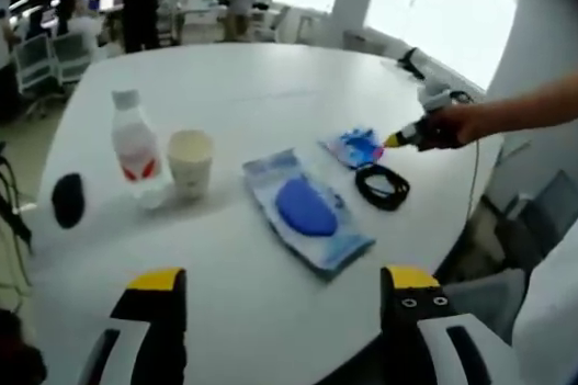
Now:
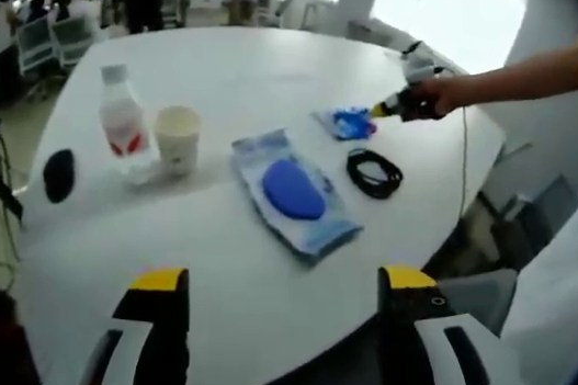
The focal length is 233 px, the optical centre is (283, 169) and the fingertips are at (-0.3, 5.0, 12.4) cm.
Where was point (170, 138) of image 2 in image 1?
[185, 163]
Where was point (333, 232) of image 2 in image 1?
[347, 247]
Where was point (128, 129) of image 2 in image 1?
[142, 155]
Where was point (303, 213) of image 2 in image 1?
[317, 230]
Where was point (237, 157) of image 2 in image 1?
[249, 178]
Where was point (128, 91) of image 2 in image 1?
[140, 116]
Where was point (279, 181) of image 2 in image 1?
[292, 200]
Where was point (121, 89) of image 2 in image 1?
[133, 114]
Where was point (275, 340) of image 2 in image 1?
[296, 355]
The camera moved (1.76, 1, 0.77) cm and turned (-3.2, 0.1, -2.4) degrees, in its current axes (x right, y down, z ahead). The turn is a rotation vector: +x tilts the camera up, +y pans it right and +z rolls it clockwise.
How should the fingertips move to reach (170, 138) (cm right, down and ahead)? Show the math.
In image 1: (185, 163)
Lens distortion: too large to triangulate
Estimated depth ≈ 26.0 cm
Right of the camera ≈ -13.8 cm
Down from the camera ≈ -3.8 cm
Offset = (right, down, depth) - fingertips = (-13.8, -3.8, 26.0) - (-0.3, 5.0, 12.4) = (-13.5, -8.8, 13.6) cm
Between the fingers? no
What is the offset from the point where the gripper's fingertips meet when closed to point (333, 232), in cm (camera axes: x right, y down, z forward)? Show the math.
In image 1: (347, 247)
Lens distortion: too large to triangulate
Estimated depth ≈ 29.3 cm
Right of the camera ≈ 6.5 cm
Down from the camera ≈ 8.3 cm
Offset = (right, down, depth) - fingertips = (6.5, 8.3, 29.3) - (-0.3, 5.0, 12.4) = (6.8, 3.3, 16.9) cm
Between the fingers? no
